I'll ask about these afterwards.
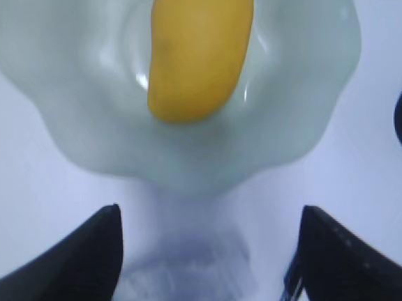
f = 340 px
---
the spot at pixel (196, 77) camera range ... 19.1 cm
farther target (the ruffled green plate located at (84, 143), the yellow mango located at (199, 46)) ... the ruffled green plate
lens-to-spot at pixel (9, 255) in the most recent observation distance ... 24.1 cm
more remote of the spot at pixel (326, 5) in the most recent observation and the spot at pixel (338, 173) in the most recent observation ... the spot at pixel (338, 173) in the most recent observation
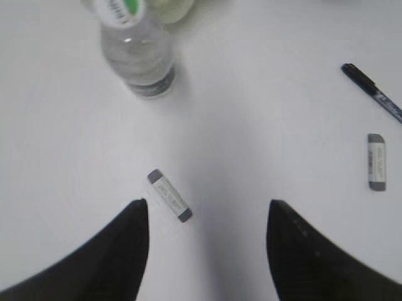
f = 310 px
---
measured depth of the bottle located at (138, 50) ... 22.6 cm
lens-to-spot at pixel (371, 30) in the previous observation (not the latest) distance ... 26.2 cm
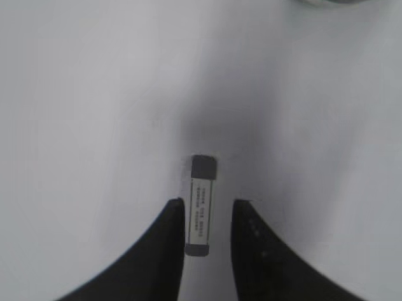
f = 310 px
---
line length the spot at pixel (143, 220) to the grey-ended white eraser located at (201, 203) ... 4.0 cm
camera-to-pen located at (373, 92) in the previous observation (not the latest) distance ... 36.2 cm
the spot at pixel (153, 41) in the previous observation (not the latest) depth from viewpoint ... 22.9 cm
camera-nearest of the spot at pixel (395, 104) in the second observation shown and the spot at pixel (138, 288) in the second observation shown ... the spot at pixel (138, 288) in the second observation shown
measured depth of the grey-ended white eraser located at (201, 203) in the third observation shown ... 20.6 cm
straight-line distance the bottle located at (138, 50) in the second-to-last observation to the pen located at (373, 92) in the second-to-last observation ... 28.2 cm
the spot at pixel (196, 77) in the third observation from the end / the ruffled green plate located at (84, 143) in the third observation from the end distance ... 10.0 cm
